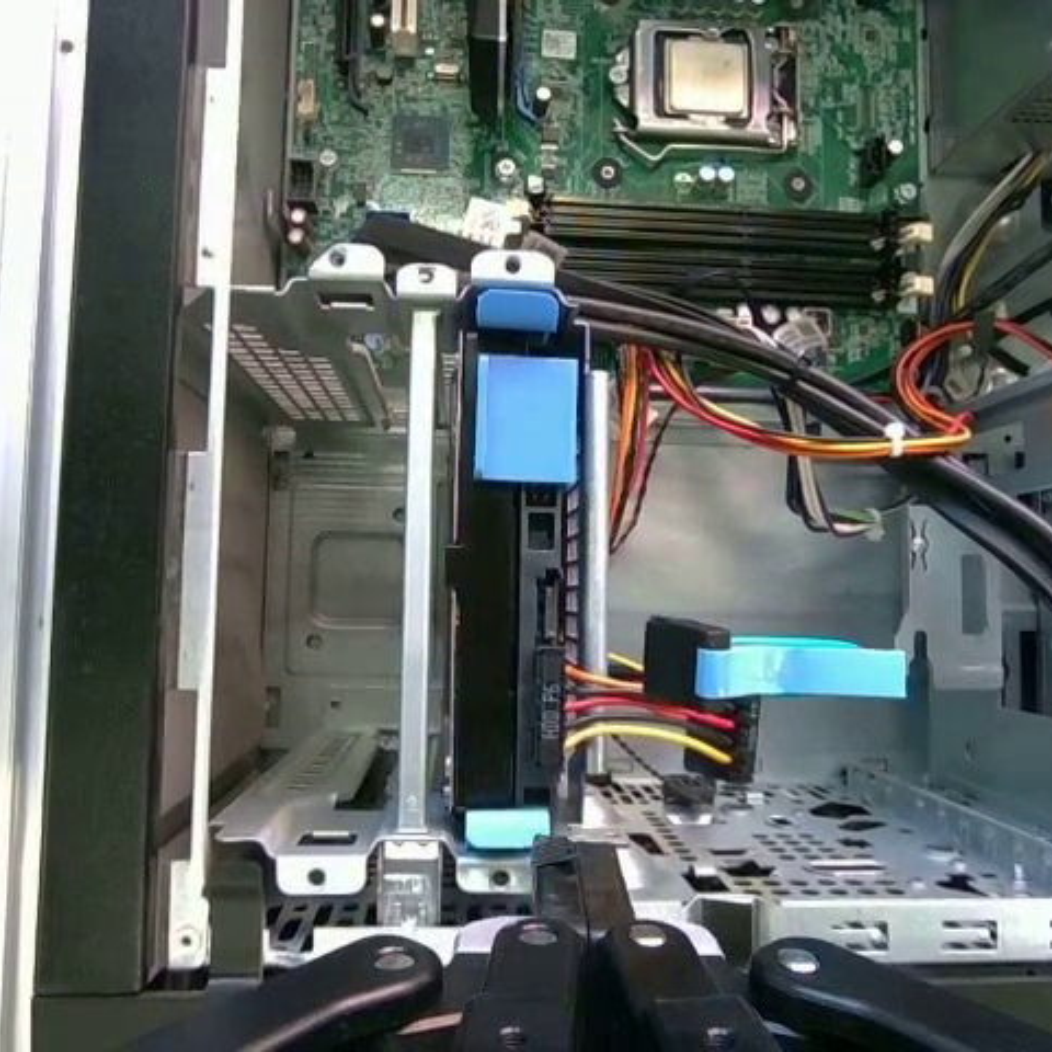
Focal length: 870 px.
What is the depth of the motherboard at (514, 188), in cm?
33.5
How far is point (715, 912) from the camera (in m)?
0.16
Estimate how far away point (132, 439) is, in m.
0.16
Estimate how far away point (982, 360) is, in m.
0.33
